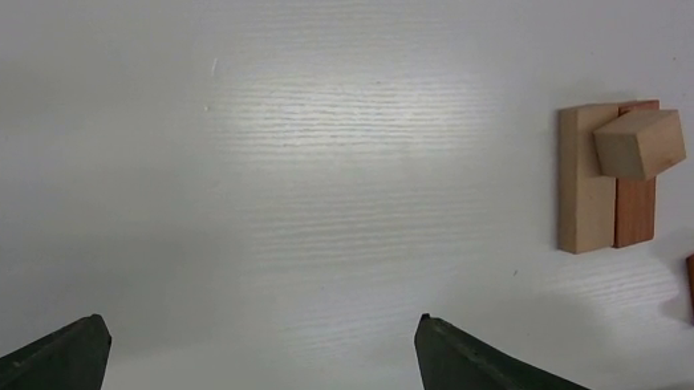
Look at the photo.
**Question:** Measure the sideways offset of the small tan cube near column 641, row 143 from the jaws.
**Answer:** Right by 20.4cm

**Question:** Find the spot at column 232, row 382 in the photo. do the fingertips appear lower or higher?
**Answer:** Higher

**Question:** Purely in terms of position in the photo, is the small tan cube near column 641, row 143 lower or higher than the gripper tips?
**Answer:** Higher

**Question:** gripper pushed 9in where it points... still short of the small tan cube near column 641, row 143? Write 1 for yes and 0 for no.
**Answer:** 0

